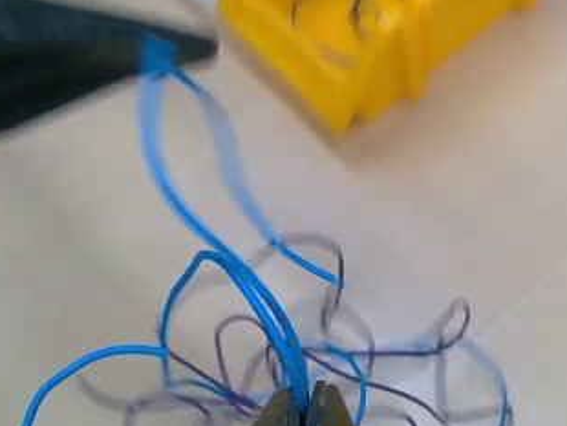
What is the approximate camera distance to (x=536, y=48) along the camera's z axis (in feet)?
1.374

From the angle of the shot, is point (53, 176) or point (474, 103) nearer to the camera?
point (474, 103)

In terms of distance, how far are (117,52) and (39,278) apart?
262mm

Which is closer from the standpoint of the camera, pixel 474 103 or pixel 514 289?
pixel 514 289

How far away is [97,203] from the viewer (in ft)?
1.443

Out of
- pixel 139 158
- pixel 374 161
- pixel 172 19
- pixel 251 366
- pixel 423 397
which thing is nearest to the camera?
pixel 423 397

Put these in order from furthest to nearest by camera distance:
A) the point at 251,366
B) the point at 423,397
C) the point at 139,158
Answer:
the point at 139,158
the point at 251,366
the point at 423,397

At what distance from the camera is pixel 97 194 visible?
443 mm

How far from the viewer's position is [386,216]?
393 millimetres

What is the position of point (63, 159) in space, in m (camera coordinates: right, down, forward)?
(-0.134, -0.031, 0.460)

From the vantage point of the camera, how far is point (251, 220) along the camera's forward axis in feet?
1.350

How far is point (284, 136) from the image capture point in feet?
1.416

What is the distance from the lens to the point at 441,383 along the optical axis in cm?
34.6

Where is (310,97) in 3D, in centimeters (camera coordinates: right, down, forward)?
(1.5, -6.2, 40.9)

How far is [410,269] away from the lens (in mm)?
376

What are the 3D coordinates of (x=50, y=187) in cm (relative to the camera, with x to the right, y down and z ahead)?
(-14.0, -1.4, 45.3)

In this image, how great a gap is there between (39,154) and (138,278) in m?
0.114

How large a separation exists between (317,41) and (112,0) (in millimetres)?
151

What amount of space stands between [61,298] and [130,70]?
241mm

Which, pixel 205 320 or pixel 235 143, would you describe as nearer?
pixel 205 320

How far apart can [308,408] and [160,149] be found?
340mm

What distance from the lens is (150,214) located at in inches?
16.85

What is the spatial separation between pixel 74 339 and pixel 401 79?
0.755 feet
